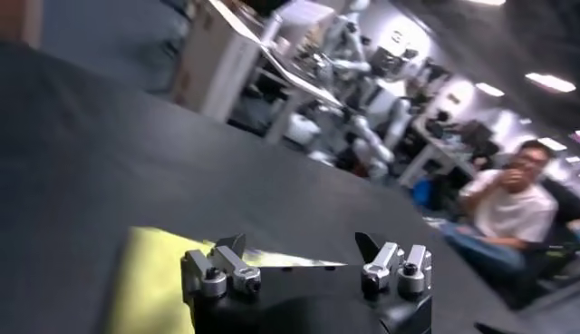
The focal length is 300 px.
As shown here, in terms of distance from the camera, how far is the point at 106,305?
23.1cm

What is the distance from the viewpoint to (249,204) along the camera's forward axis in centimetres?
41.7

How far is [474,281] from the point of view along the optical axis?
21.37 inches

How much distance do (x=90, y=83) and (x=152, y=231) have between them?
0.32m

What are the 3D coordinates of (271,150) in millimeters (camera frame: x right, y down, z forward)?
(-38, -35, 585)

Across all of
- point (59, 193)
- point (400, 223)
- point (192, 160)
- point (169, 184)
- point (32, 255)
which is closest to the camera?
point (32, 255)

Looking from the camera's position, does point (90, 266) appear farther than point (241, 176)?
No

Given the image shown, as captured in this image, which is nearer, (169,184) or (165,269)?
(165,269)

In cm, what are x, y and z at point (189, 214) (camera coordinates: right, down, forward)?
(-11.8, 5.4, 34.8)

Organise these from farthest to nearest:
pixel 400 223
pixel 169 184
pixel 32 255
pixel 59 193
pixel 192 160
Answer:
pixel 400 223, pixel 192 160, pixel 169 184, pixel 59 193, pixel 32 255

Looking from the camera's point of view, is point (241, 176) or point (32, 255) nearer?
point (32, 255)

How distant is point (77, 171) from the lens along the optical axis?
0.32 metres

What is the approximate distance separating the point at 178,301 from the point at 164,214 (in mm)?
107

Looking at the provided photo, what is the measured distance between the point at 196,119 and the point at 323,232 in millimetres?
304

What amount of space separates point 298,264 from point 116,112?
1.133 feet

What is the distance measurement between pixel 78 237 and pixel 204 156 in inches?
8.60

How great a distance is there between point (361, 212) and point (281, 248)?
228 mm

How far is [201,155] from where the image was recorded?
45.9 cm

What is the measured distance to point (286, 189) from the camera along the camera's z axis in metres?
0.50

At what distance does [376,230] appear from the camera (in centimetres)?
52.5

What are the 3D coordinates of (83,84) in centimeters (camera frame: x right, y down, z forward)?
(-32.3, -13.0, 46.1)

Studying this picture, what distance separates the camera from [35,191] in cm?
27.9

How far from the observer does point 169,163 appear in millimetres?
407
